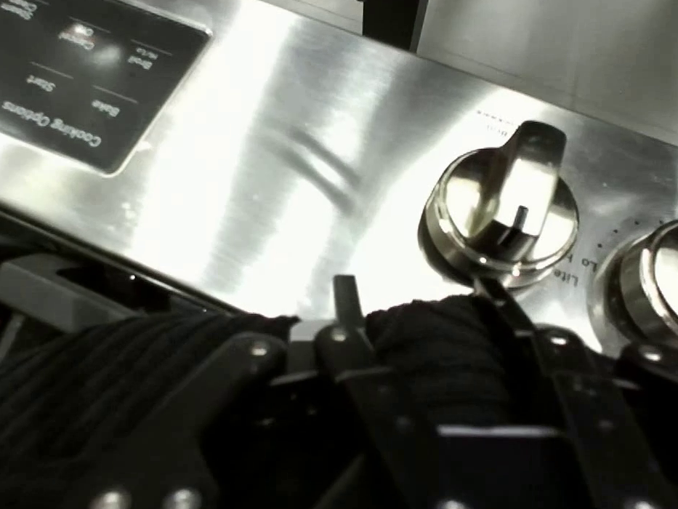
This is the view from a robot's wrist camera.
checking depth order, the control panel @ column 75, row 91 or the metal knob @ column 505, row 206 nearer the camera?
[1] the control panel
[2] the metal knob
2
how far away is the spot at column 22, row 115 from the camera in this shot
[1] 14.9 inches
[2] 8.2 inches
2
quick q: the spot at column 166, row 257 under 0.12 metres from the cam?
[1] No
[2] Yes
1
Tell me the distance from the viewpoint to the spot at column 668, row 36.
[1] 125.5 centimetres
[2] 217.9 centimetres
1
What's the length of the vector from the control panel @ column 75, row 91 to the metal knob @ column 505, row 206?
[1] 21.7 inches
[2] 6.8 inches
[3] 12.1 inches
2
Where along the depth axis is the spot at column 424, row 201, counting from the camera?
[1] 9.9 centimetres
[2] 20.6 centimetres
2
